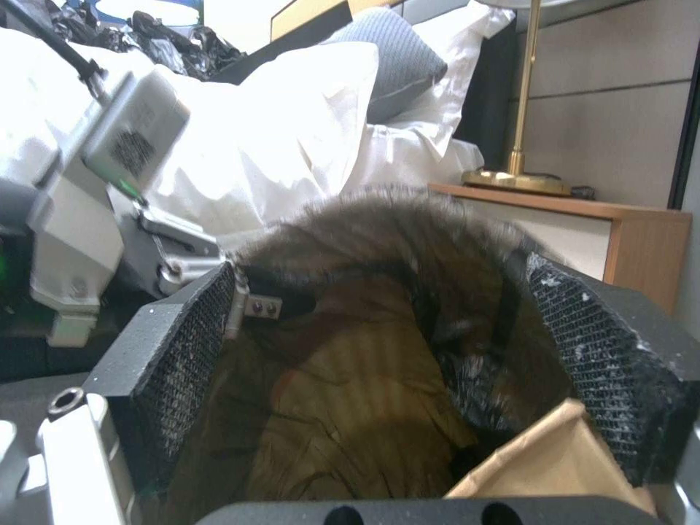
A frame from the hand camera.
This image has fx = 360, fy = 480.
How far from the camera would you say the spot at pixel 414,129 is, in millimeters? 809 mm
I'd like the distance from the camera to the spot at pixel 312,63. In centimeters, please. 62.9 cm
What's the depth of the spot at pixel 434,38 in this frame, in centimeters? 92.0 cm
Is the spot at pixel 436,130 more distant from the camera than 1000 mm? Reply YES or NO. NO
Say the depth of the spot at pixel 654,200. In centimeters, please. 70.6 cm
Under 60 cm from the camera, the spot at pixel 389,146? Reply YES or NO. NO
